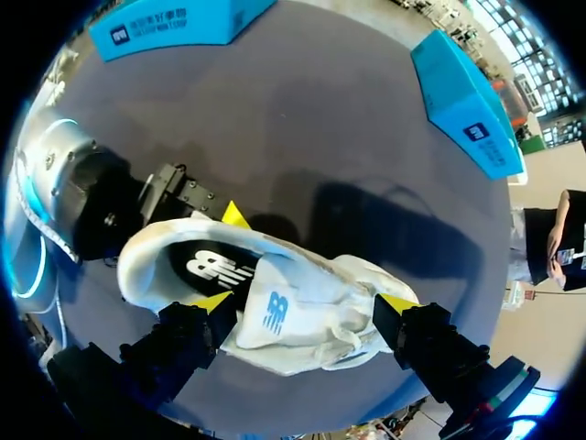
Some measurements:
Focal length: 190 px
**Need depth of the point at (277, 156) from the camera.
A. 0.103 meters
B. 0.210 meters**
B. 0.210 meters

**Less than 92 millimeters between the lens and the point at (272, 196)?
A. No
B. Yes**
A. No

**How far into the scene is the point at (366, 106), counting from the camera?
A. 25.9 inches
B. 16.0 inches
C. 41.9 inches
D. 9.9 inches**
D. 9.9 inches

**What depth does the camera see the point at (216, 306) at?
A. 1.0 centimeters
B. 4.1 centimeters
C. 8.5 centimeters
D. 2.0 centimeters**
C. 8.5 centimeters

